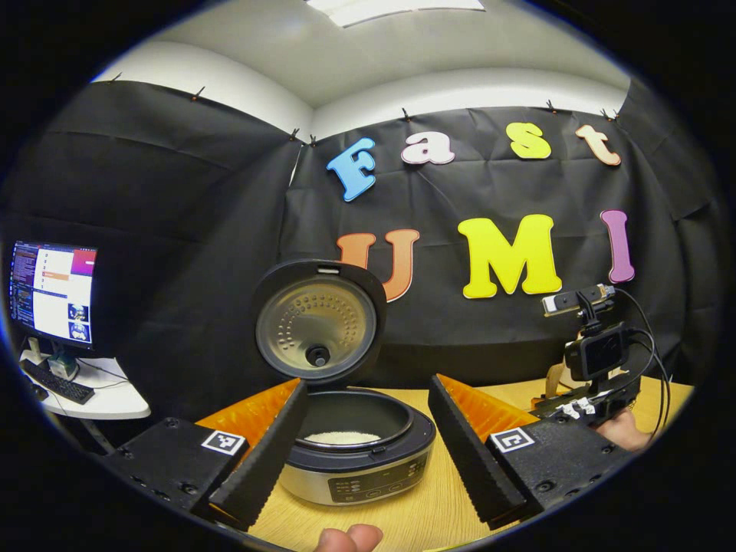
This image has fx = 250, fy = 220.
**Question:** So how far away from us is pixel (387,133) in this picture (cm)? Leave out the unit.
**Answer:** 96

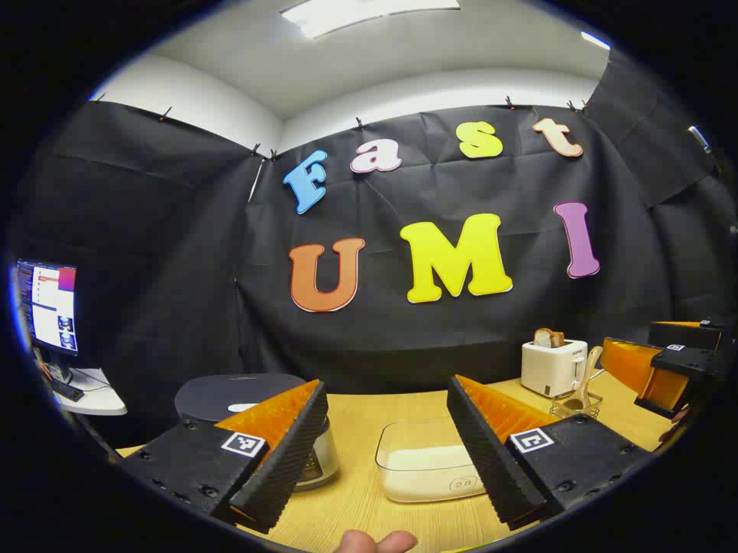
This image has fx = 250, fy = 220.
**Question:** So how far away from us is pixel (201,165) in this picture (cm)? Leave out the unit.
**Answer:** 83

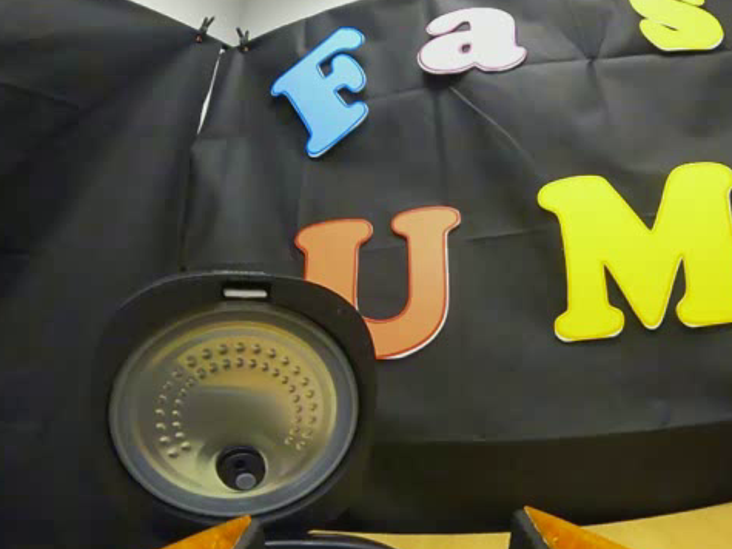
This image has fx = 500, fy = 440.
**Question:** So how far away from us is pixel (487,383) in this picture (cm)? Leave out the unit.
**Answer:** 72

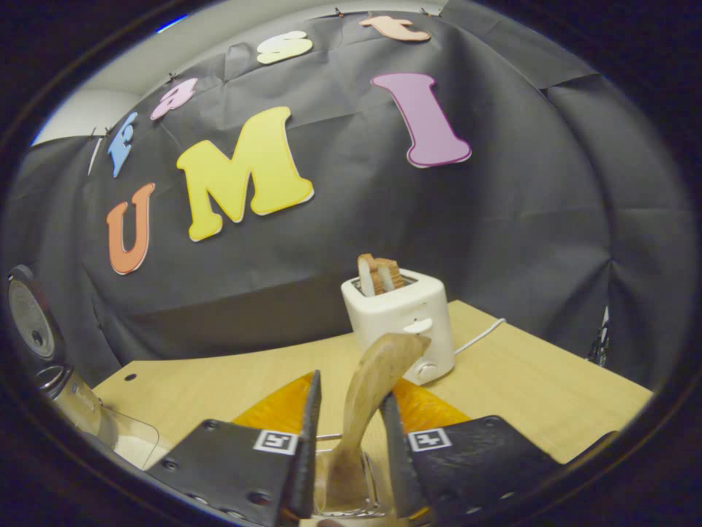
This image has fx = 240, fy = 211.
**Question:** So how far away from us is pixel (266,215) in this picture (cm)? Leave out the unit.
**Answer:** 52

